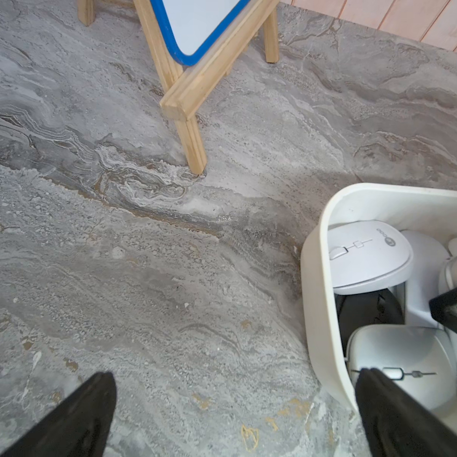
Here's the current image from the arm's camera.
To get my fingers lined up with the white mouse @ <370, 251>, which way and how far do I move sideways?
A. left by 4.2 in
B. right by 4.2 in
B. right by 4.2 in
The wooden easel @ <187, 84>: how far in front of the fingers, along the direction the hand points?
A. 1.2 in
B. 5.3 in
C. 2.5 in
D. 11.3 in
B. 5.3 in
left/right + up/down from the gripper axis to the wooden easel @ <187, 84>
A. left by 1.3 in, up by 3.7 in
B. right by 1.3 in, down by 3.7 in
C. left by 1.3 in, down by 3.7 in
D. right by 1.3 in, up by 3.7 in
A. left by 1.3 in, up by 3.7 in
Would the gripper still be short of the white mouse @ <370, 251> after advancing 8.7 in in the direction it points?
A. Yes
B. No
B. No
